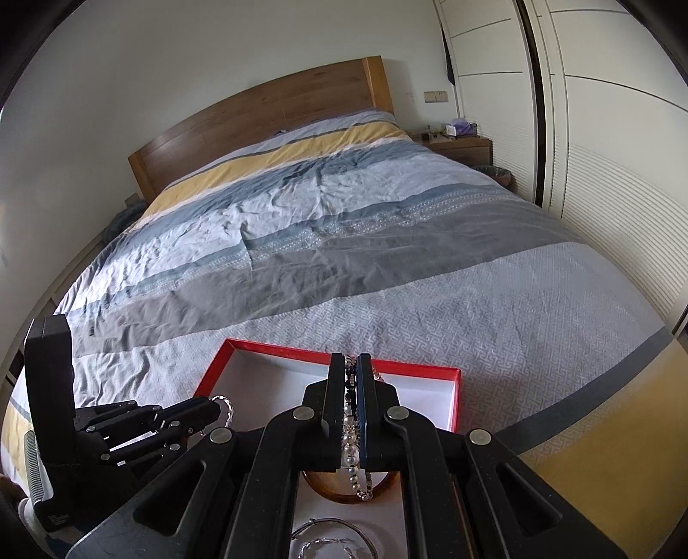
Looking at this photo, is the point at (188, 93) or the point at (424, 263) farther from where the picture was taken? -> the point at (188, 93)
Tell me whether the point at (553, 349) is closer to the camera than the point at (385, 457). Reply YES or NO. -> NO
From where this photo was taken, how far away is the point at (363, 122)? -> 1.127 metres
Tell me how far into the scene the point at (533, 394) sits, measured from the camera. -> 0.157 metres
